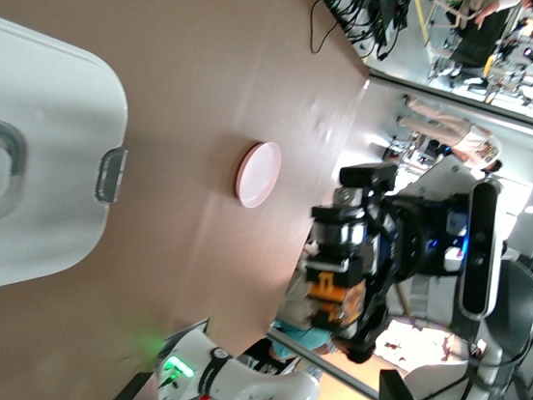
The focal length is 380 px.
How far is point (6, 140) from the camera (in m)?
0.323
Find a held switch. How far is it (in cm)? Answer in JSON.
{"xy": [330, 285], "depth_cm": 27.8}
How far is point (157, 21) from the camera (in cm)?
53.7
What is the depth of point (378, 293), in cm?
31.4
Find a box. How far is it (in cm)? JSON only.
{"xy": [41, 144], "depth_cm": 34.9}
